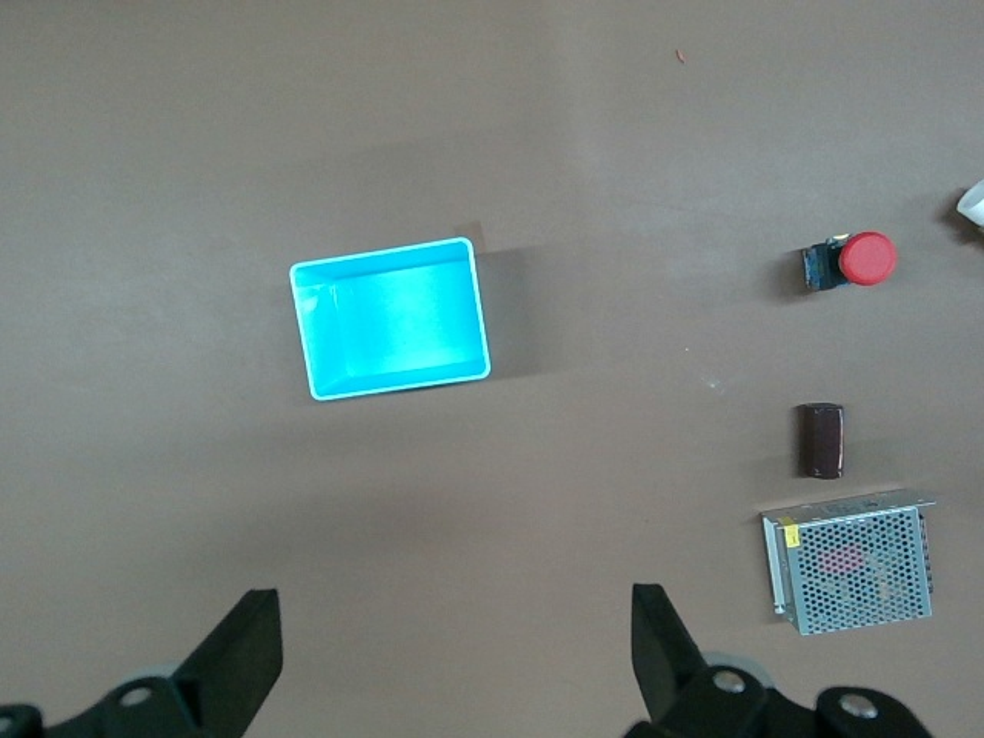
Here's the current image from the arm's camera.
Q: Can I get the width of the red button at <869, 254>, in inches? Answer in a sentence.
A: To fit around the red button at <869, 254>, the fingers should spread 1.5in.
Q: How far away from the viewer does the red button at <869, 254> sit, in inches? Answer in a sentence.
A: In this image, the depth of the red button at <869, 254> is roughly 17.0in.
